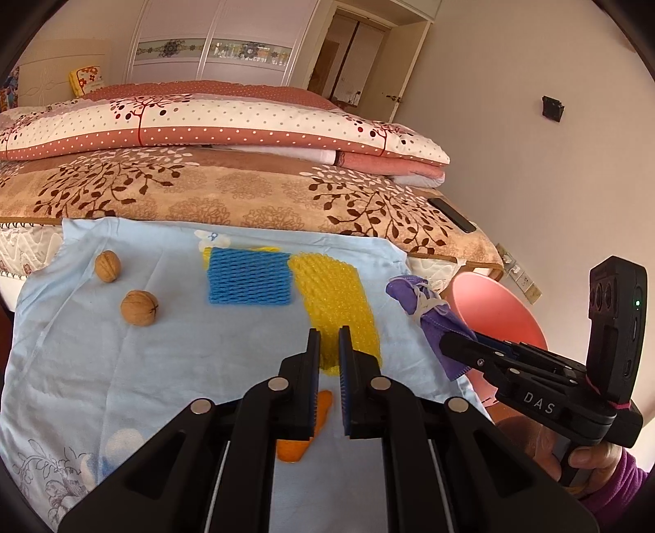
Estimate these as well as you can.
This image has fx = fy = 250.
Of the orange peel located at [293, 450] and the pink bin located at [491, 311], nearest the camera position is the orange peel.
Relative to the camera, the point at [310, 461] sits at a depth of 0.15 m.
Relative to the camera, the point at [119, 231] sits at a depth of 0.23 m.
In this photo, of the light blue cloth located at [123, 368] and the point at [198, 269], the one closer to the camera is the light blue cloth located at [123, 368].
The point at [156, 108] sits 0.39 m from the camera.
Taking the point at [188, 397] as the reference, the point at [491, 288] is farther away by 0.24 m.
